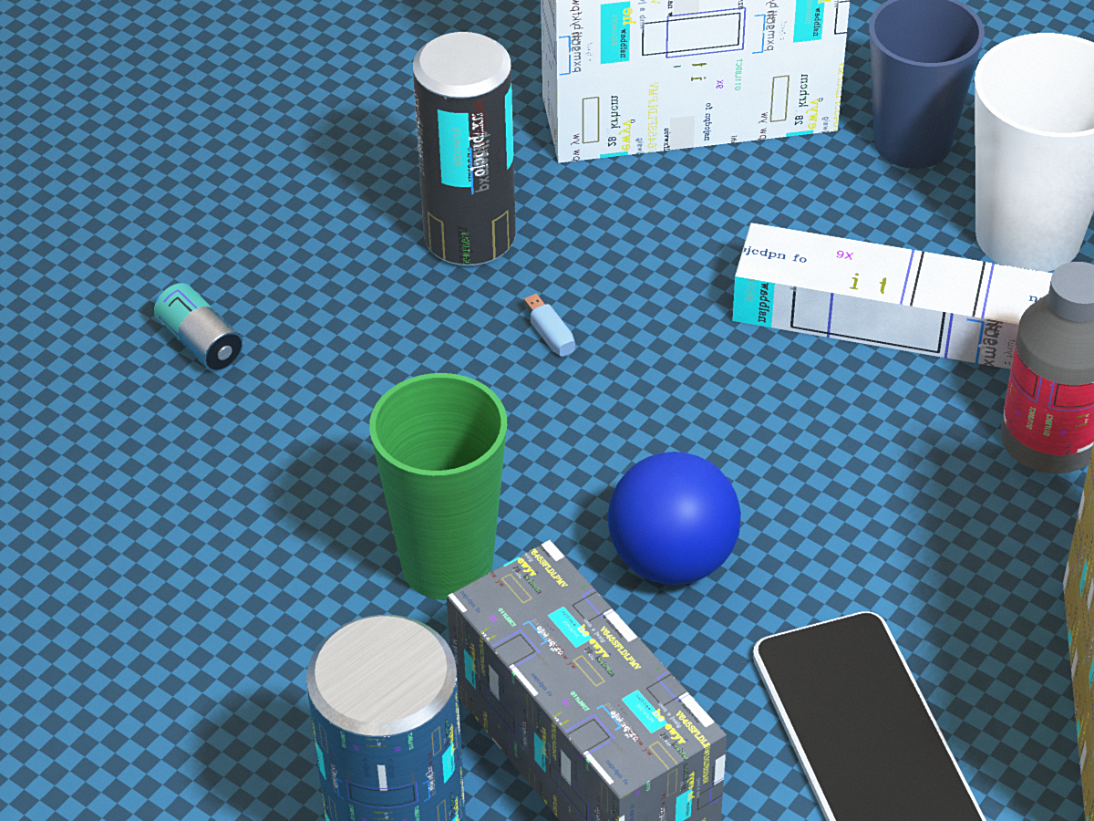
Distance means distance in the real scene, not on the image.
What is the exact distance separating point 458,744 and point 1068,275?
397 millimetres

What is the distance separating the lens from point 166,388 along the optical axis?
1417 mm

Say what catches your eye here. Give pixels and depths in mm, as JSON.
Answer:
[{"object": "battery", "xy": [198, 327], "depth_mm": 1413}, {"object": "cup", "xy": [921, 77], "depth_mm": 1465}]

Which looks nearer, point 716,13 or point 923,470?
point 923,470

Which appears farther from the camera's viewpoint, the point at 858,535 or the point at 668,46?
the point at 668,46

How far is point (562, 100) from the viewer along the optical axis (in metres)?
1.50

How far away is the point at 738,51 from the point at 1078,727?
18.05 inches

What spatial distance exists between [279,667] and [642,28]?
432mm

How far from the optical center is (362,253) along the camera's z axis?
58.50 inches

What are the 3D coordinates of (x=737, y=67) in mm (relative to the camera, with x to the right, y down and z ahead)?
(111, -199, 1501)

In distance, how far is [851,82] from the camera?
5.188ft

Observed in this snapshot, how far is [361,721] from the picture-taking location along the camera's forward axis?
1.12 meters

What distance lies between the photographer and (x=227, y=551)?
1.34m

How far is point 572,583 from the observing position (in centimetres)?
122.3

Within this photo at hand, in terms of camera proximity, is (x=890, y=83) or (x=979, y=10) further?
(x=979, y=10)

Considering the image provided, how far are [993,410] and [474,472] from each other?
12.67 inches

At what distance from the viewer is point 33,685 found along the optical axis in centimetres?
128.2

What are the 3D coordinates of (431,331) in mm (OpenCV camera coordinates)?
(-64, -44, 1443)
